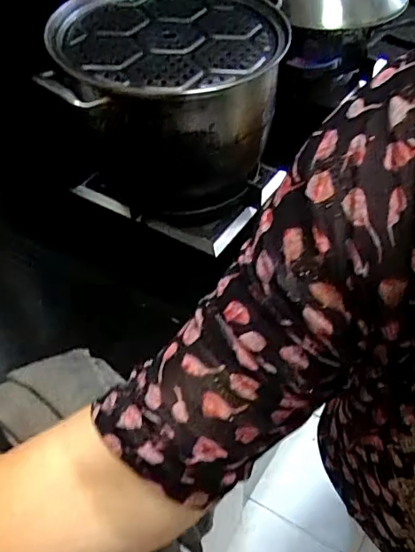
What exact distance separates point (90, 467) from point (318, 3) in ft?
2.853

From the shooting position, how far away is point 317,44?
2.964 feet

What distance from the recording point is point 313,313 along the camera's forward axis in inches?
9.13

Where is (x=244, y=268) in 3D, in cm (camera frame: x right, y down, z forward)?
(1.8, -0.3, 25.6)

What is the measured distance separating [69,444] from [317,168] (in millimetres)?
189

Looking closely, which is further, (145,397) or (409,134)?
(145,397)

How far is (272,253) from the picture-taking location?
24.3cm

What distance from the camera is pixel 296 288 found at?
0.233 meters

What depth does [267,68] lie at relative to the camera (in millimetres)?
643

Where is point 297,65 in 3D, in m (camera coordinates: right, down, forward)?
(0.152, -0.352, 0.910)

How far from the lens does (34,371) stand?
23.56 inches

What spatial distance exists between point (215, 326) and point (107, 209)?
2.015 feet

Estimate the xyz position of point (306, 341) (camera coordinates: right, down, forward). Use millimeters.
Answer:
(45, 30, 237)

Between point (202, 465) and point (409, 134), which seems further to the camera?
point (202, 465)

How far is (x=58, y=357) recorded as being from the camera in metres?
0.620

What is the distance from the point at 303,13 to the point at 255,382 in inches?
32.30

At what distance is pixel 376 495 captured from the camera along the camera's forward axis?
0.334 meters

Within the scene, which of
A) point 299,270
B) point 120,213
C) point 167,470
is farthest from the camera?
point 120,213

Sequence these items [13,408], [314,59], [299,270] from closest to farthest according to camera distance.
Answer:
[299,270], [13,408], [314,59]

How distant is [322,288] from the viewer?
0.748 ft

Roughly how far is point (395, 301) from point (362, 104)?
0.086 m

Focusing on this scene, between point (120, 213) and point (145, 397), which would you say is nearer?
point (145, 397)

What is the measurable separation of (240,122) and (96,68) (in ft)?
0.585
